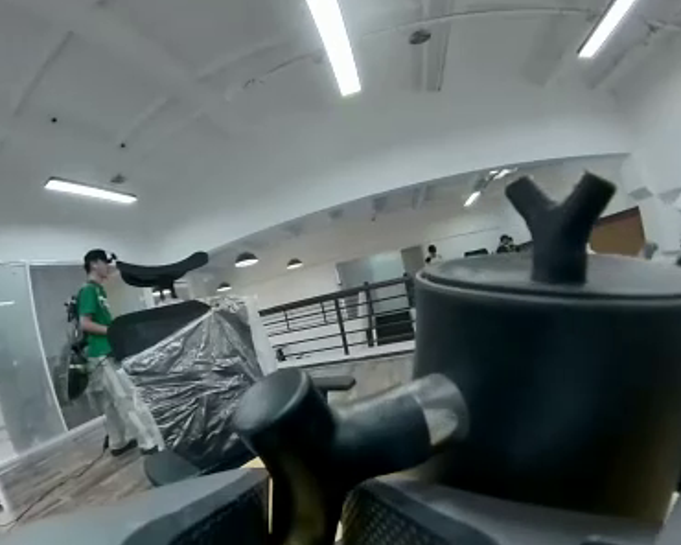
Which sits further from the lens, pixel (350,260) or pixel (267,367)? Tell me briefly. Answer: The more distant is pixel (350,260).
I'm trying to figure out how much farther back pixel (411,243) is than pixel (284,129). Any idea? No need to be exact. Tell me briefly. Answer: That's about 1.9 m.
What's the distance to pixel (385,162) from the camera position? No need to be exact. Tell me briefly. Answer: The depth is 3.7 m.
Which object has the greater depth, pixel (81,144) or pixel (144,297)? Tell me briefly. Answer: The farther one is pixel (144,297).
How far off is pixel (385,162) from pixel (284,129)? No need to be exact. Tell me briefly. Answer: Estimated: 1.5 m.
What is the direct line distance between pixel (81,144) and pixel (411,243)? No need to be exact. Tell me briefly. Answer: Just about 5.9 m.
